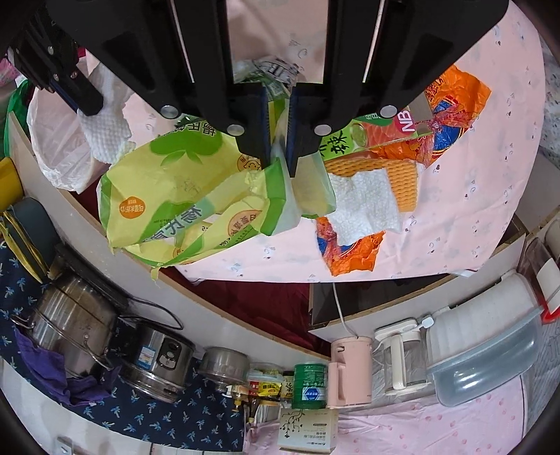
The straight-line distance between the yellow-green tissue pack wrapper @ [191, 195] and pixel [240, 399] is 106 cm.
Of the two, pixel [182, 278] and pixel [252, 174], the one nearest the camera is pixel [252, 174].
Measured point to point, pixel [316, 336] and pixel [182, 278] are 55 cm apart.
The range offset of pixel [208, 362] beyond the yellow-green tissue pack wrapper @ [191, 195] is 50 cm.
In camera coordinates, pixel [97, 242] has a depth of 33 cm.
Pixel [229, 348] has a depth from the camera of 64 cm.
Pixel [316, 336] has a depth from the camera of 72 cm.
